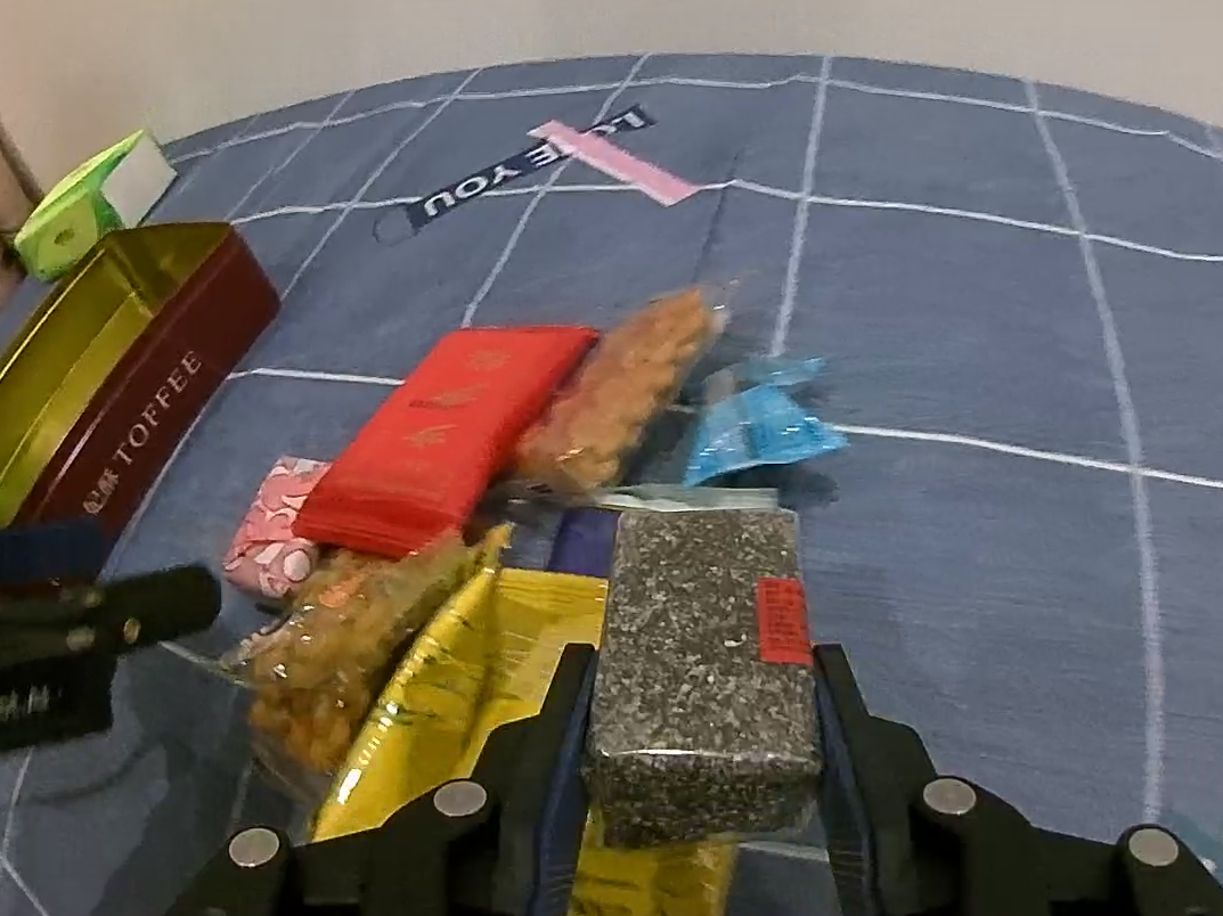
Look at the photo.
(1) Is the speckled block at column 701, row 732 small enough across to fit between gripper fingers set to 50 millimeters? Answer yes or no.
Solution: yes
(2) the spot where the pink pack at column 263, row 562 is: what camera-relative move (left/right, up/down, forward/back) gets the speckled block at column 701, row 732 there? [mm]
Solution: 134 millimeters left, 12 millimeters up and 87 millimeters forward
